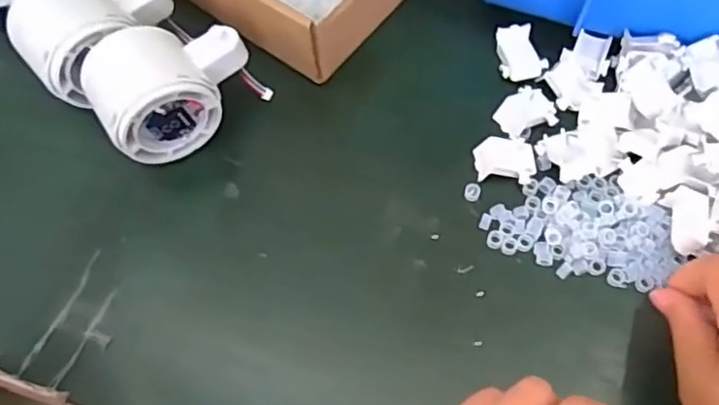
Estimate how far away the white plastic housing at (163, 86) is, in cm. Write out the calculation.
Edge pixels: (81, 64), (246, 64)
True span: about 9.1 cm
Span in the image = 246 - 81 = 165 px
Focal length: about 630 px
Depth = focal length * true span / span in the image = 630 * 9.1 / 165 = 34.7 cm
